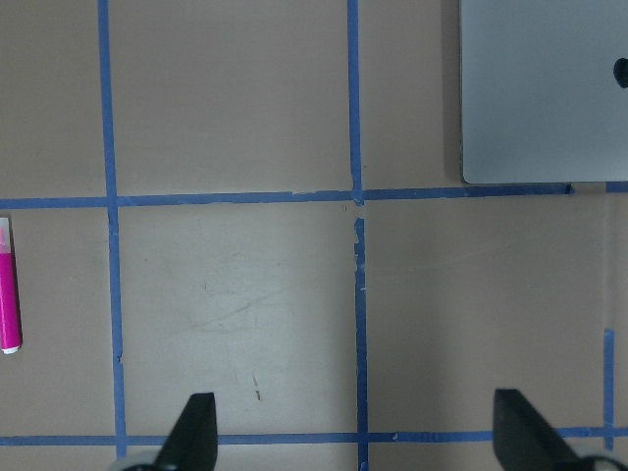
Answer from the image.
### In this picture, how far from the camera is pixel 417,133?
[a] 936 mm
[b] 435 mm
[b] 435 mm

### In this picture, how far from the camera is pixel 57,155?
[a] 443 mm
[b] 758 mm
[a] 443 mm

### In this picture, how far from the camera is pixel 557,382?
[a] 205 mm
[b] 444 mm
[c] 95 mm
[b] 444 mm

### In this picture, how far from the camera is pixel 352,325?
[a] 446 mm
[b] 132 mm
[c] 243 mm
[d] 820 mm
[a] 446 mm

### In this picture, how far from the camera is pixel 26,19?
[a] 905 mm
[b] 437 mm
[b] 437 mm

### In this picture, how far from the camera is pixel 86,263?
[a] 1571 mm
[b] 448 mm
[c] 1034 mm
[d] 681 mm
[b] 448 mm

